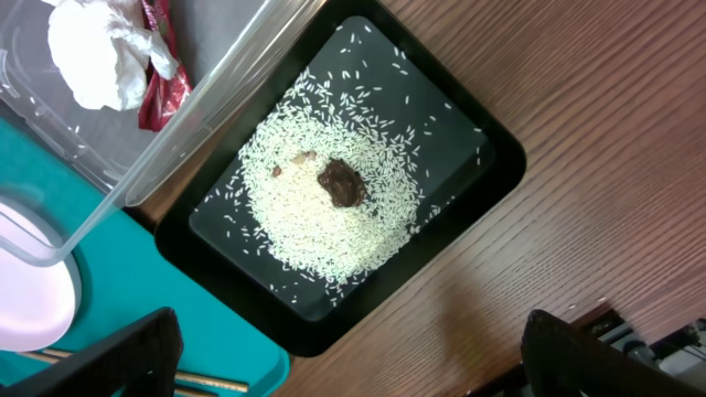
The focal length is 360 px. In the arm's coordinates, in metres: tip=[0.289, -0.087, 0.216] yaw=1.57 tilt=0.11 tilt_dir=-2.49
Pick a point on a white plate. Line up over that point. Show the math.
White plate: pixel (40, 290)
Spot straight below the gripper: (368, 150)
Gap right in the picture ~ -0.350 m
Gap up in the picture ~ -0.160 m
Picture right, in the arm's axes = (cos(yaw), sin(yaw)) = (cos(1.57), sin(1.57)) = (0.001, 1.000)
Picture up, in the arm's axes = (-sin(yaw), cos(yaw)) = (-1.000, 0.001)
Move = gap right * picture right + gap up * picture up = -0.350 * (0.001, 1.000) + (-0.160) * (-1.000, 0.001) = (0.160, -0.350) m
Target = tip + move = (0.289, -0.087) + (0.160, -0.350) = (0.449, -0.437) m
Distance to move = sqrt(0.160**2 + (-0.350)**2) = 0.385 m
Lined up to begin with (within 0.02 m)? 0.385 >= 0.02, so no
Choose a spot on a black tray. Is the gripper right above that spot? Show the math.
Black tray: pixel (305, 324)
Spot straight below the gripper: (368, 150)
Gap right in the picture ~ -0.061 m
Gap up in the picture ~ -0.181 m
Picture right, in the arm's axes = (cos(yaw), sin(yaw)) = (cos(1.57), sin(1.57)) = (0.001, 1.000)
Picture up, in the arm's axes = (-sin(yaw), cos(yaw)) = (-1.000, 0.001)
Move = gap right * picture right + gap up * picture up = -0.061 * (0.001, 1.000) + (-0.181) * (-1.000, 0.001) = (0.181, -0.061) m
Target = tip + move = (0.289, -0.087) + (0.181, -0.061) = (0.470, -0.148) m
Distance to move = sqrt(0.181**2 + (-0.061)**2) = 0.191 m
Lined up (within 0.02 m)? 0.191 >= 0.02, so no
